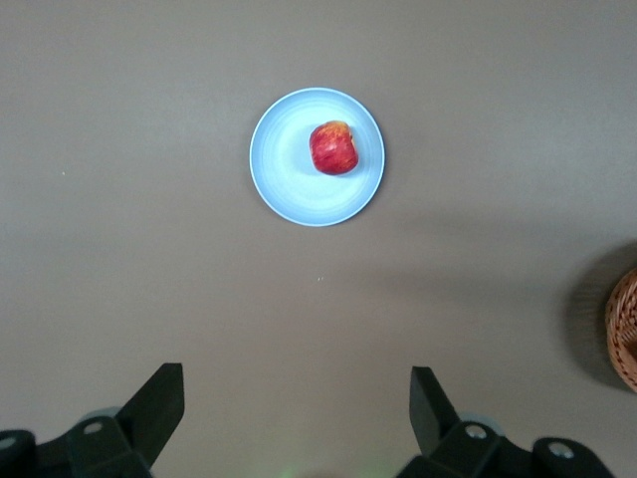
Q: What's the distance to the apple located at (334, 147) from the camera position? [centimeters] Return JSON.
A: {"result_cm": 50.8}
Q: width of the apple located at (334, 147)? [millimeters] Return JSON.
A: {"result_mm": 58}
